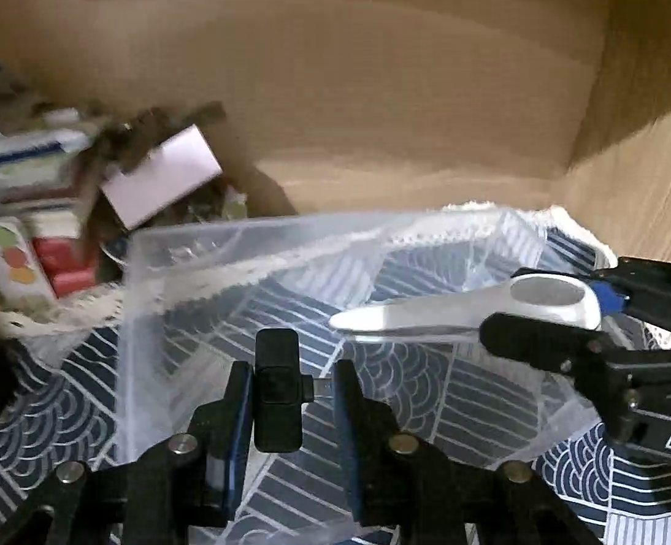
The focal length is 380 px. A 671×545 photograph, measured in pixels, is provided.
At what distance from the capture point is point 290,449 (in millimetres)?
111

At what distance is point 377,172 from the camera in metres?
0.34

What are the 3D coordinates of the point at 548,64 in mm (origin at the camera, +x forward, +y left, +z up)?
(313, -234, 220)

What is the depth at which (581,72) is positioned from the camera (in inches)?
12.92

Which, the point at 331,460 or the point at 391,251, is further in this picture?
the point at 391,251

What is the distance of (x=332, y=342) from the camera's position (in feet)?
0.78

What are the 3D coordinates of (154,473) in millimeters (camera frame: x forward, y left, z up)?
(63, 36, -42)

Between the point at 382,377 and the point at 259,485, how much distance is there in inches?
3.85

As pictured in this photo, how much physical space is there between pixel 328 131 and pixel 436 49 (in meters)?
0.12

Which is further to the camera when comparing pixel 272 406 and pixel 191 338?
pixel 191 338

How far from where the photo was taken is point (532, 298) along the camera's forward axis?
0.15 metres

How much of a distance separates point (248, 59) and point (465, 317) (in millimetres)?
229

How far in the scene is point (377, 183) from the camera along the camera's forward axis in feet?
1.16

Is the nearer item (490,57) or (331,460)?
(331,460)

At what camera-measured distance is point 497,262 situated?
0.912ft

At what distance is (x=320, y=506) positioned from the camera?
6.22 inches

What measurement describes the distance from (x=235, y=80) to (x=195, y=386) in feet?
0.70

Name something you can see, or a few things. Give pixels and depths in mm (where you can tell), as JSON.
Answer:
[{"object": "clear plastic bin", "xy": [184, 274]}, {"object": "blue patterned cloth", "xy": [49, 422], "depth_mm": 151}]
